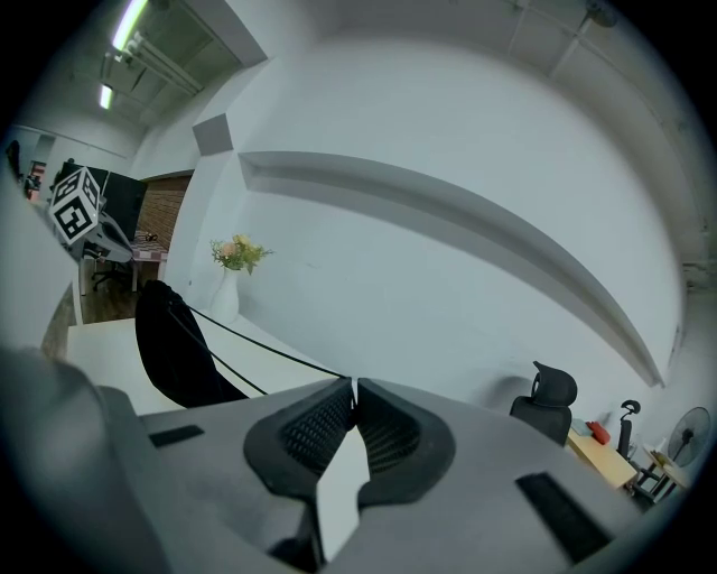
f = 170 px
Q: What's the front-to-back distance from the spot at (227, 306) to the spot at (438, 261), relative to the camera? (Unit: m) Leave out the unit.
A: 0.136
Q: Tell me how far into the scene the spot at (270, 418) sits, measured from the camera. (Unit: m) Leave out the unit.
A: 0.055
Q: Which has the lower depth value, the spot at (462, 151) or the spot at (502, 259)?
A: spot at (462, 151)
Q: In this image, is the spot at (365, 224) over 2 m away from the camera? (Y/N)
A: N
